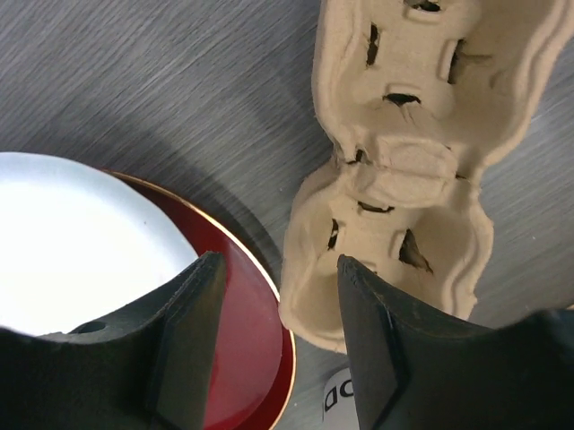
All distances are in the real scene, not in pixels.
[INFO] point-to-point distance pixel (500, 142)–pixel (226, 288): 8 inches
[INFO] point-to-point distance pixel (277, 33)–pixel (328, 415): 11 inches
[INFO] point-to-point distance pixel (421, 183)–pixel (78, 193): 7 inches
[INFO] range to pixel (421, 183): 6 inches
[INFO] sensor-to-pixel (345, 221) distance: 9 inches
